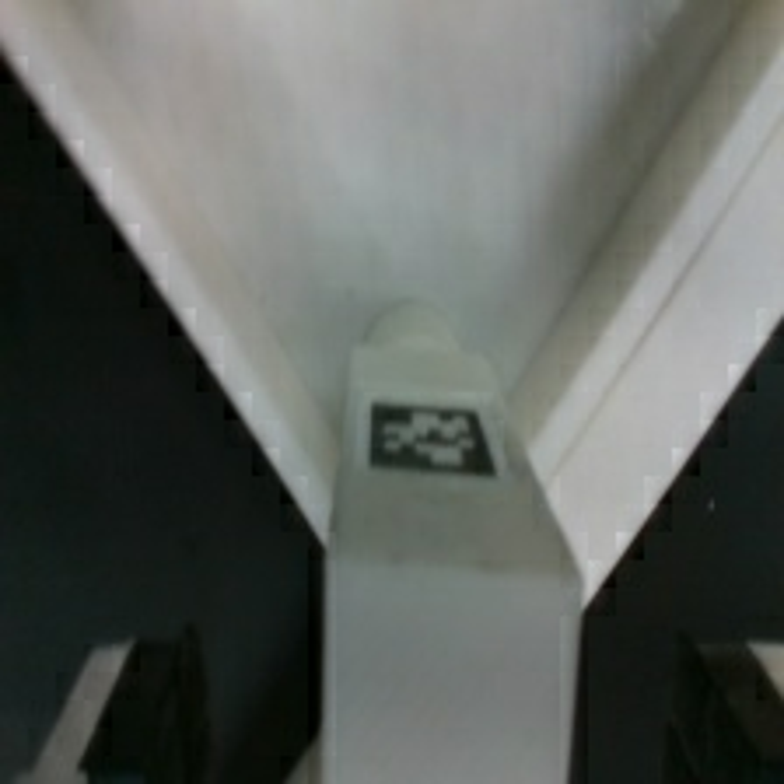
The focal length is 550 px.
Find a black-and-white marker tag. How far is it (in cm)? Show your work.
Location: (400, 435)
Endpoints: (374, 435), (485, 443)
Span in the image = √((485 - 374)² + (443 - 435)²) = 111 px
Physical span ≈ 2.0 cm
Distance from the camera = focal length × physical span / span in the image = 550 × 2.0 / 111 = 9.9 cm
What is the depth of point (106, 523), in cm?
16.2
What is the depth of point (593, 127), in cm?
14.8
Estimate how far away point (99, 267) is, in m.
0.152
